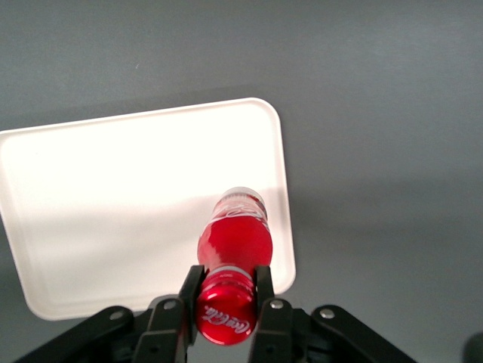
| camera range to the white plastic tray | 39.9cm |
